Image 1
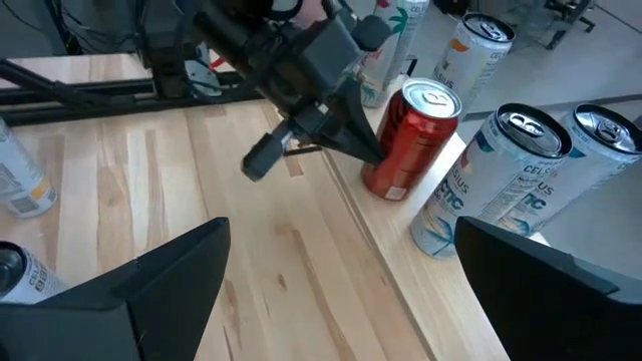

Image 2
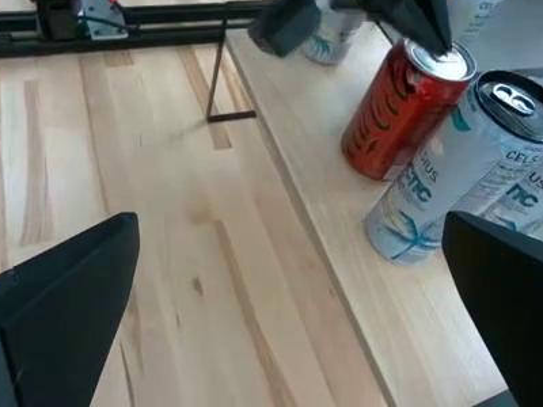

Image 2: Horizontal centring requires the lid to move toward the left.
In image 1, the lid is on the right.
